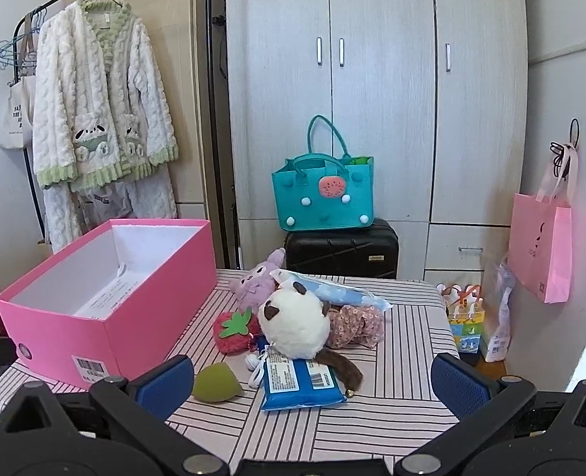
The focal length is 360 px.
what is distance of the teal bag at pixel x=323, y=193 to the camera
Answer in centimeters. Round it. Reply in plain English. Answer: The teal bag at pixel x=323, y=193 lies at roughly 108 centimeters from the camera.
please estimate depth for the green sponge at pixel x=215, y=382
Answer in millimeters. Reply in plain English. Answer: In this image, the depth of the green sponge at pixel x=215, y=382 is roughly 350 millimeters.
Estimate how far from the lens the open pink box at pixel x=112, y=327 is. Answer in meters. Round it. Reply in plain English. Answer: The range from the camera to the open pink box at pixel x=112, y=327 is 0.32 meters.
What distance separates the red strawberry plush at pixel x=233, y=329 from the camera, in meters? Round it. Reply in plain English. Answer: The z-distance from the camera to the red strawberry plush at pixel x=233, y=329 is 0.42 meters.
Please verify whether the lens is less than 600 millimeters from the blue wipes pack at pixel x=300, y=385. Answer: yes
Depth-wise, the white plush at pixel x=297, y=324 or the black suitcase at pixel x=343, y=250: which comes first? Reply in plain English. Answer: The white plush at pixel x=297, y=324 and the black suitcase at pixel x=343, y=250 differ in depth, and the closer of them is the white plush.
